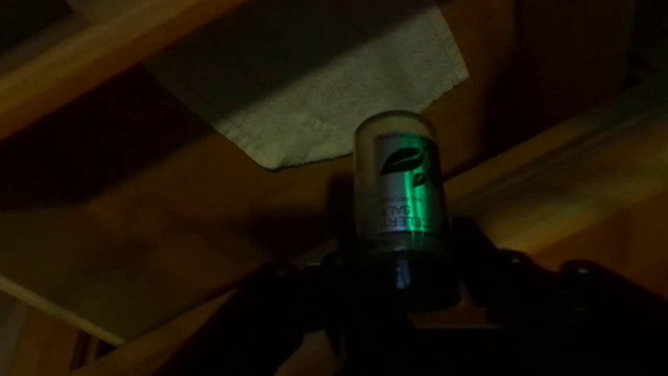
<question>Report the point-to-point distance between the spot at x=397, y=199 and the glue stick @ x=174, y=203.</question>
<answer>No glue stick in view.</answer>
<question>I want to know how far the jar @ x=399, y=183 is from the camera.</question>
<answer>15.4 cm.</answer>
